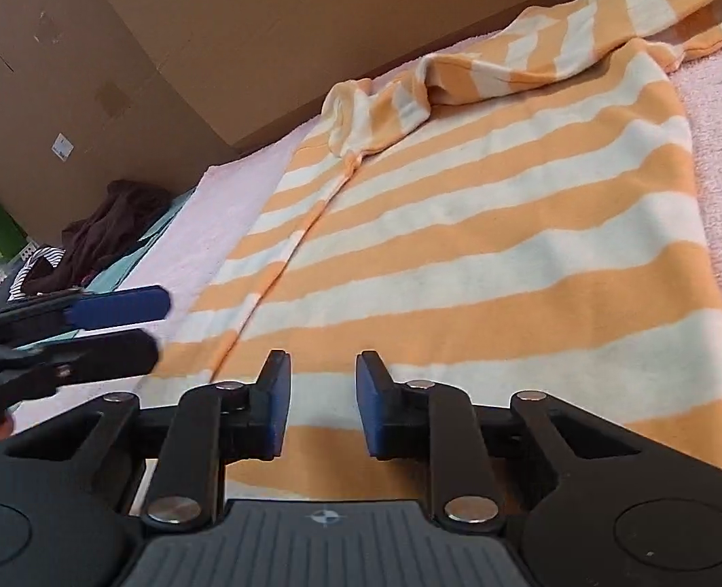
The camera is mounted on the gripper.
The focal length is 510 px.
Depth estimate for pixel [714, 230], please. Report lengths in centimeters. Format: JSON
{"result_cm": 11.4}
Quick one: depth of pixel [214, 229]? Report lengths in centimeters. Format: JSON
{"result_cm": 45.3}
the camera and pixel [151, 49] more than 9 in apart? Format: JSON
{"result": true}
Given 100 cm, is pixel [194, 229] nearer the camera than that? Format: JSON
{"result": true}
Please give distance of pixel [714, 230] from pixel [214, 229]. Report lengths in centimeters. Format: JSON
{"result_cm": 41.3}
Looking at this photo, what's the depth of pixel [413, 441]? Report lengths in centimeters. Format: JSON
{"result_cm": 10.0}
